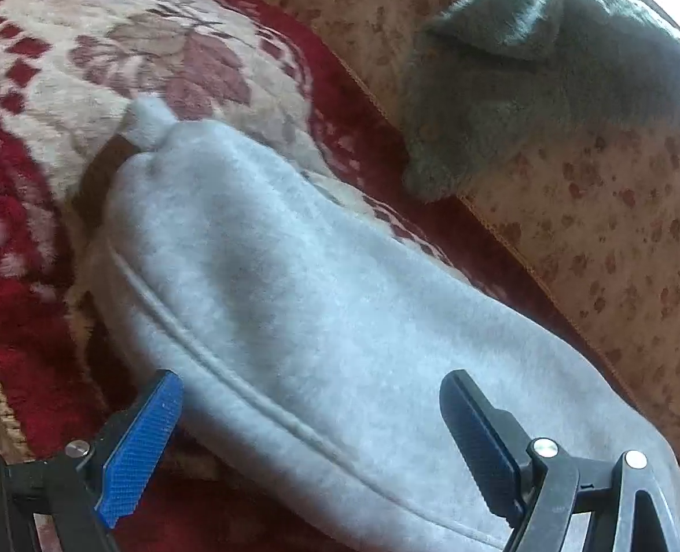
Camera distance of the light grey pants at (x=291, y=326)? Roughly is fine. 13 centimeters
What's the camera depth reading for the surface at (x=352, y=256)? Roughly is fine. 20 centimeters
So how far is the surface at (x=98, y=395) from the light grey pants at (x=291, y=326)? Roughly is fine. 10 centimeters
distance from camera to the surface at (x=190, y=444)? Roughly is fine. 13 centimeters
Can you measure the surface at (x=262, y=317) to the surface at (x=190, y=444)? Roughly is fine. 7 centimeters
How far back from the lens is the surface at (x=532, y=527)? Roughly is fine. 5 centimeters
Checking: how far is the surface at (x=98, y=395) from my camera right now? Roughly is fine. 13 centimeters
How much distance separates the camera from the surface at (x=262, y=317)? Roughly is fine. 13 centimeters
